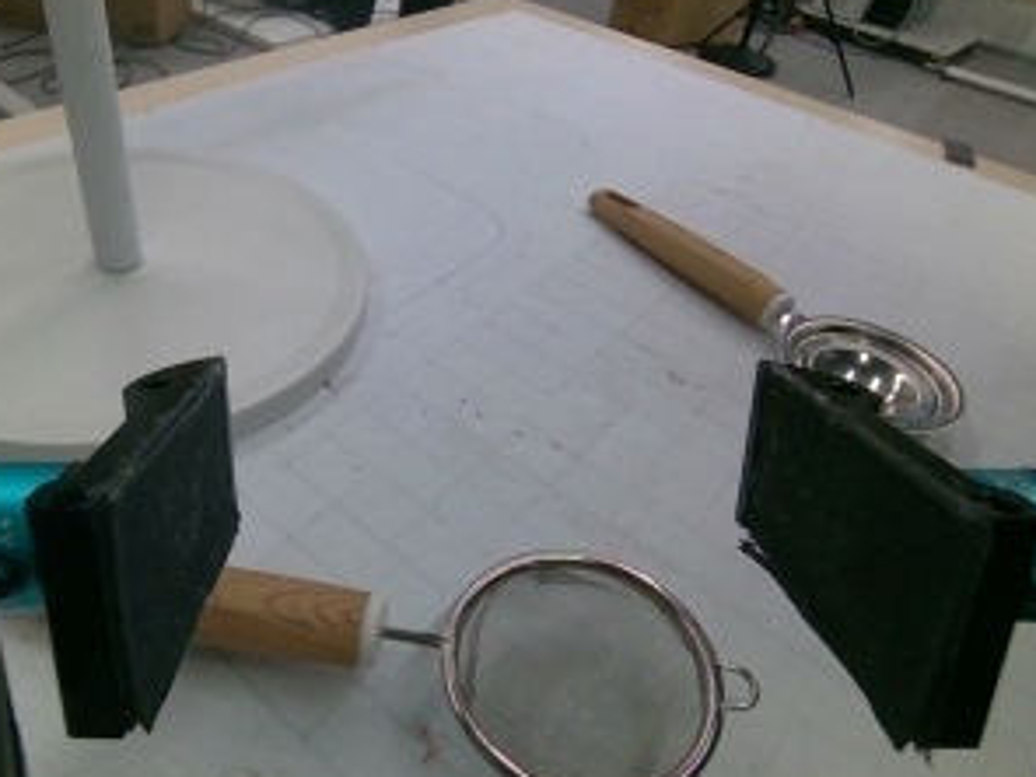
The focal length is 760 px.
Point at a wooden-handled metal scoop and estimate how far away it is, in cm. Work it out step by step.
Position in the image: (848, 348)
Edge pixels: (589, 198), (960, 416)
Span in pixels = sqrt((960 - 589)**2 + (416 - 198)**2) = 430 px
True span ~ 19.9 cm
Depth = focal length * true span / span in pixels = 760 * 19.9 / 430 = 35.2 cm
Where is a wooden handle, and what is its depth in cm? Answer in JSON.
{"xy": [740, 288], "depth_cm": 34.9}
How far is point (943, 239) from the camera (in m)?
0.45
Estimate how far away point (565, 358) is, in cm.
32.0
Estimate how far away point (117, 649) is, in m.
0.07
